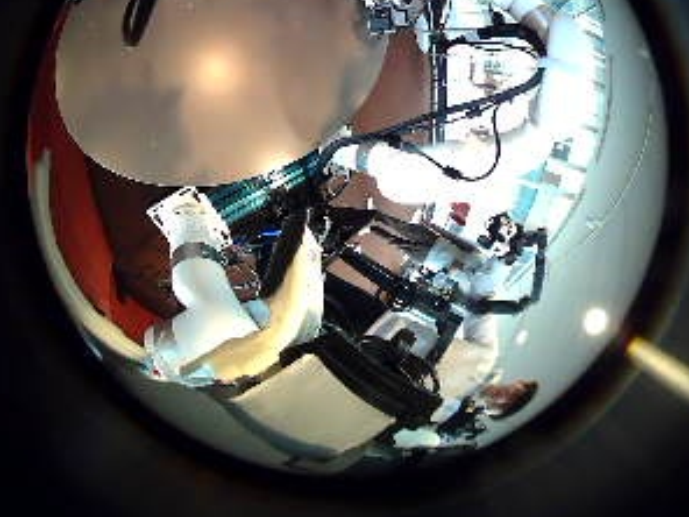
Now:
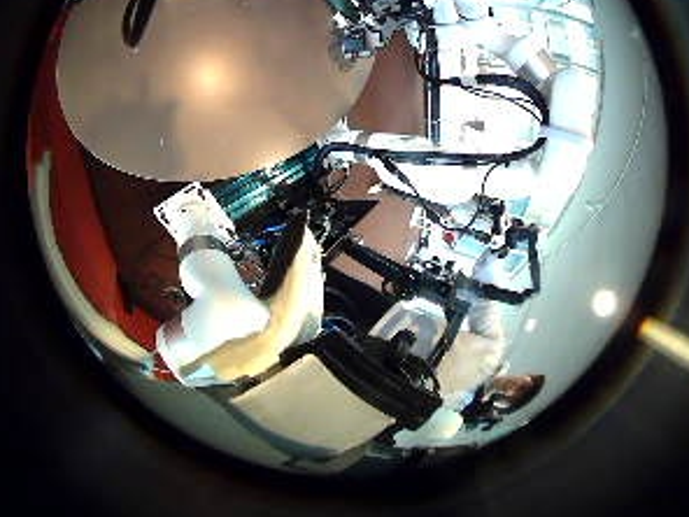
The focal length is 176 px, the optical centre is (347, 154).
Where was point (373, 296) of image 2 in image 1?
[368, 303]
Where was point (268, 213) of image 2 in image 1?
[264, 218]
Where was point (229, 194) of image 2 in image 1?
[224, 197]
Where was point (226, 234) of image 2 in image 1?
[220, 238]
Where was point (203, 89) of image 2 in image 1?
[200, 91]
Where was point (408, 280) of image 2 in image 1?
[403, 291]
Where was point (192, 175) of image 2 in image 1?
[186, 179]
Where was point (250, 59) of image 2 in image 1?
[251, 60]
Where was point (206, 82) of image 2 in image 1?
[203, 84]
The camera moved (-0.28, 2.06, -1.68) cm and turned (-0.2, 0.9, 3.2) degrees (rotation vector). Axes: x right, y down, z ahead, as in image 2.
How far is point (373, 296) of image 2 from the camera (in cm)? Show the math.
Same point in image 1: (368, 303)
Lens distortion: too large to triangulate
Depth ≈ 60.9 cm
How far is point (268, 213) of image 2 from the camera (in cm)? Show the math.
Same point in image 1: (264, 218)
Lens distortion: too large to triangulate
Depth ≈ 44.8 cm
